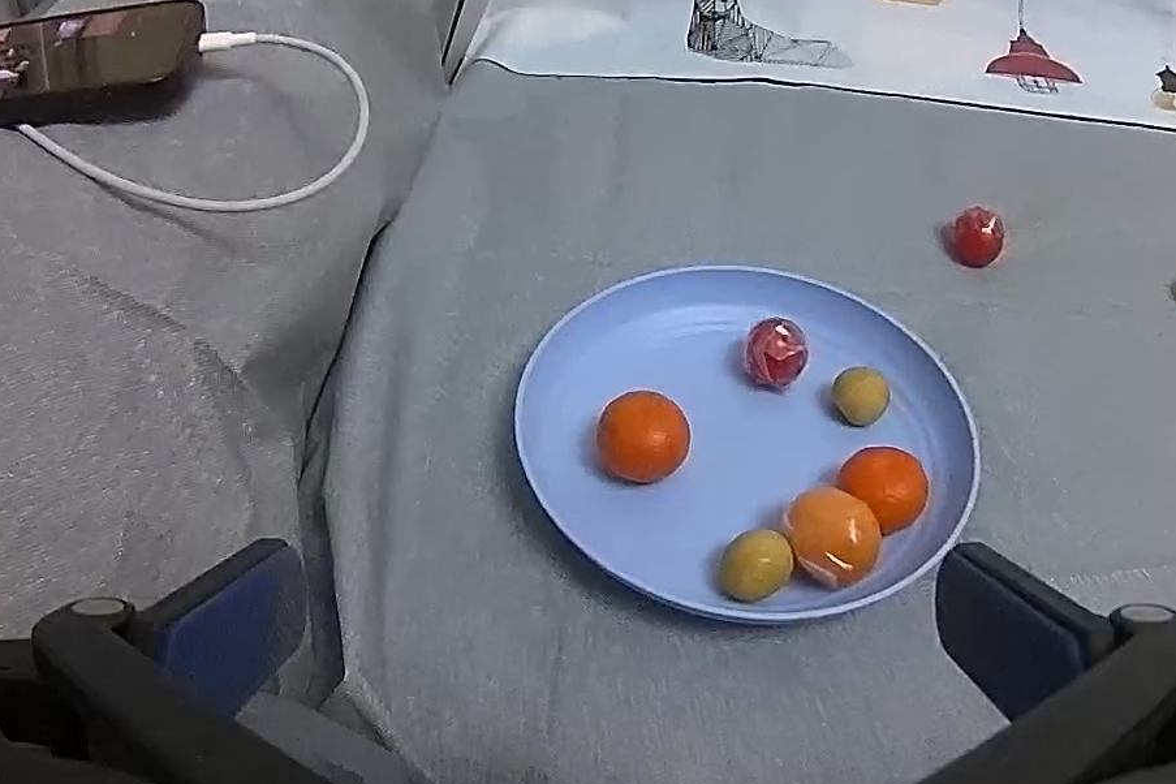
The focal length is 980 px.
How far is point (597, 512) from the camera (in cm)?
38.5
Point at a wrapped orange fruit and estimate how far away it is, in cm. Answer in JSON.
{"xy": [836, 535], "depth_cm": 35.3}
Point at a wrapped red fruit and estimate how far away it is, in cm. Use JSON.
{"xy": [774, 352], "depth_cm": 43.1}
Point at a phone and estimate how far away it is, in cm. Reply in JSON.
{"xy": [16, 70], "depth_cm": 30.8}
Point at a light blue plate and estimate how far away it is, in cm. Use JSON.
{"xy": [642, 305], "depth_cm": 46.2}
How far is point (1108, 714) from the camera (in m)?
0.07
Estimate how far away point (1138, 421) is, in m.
0.44
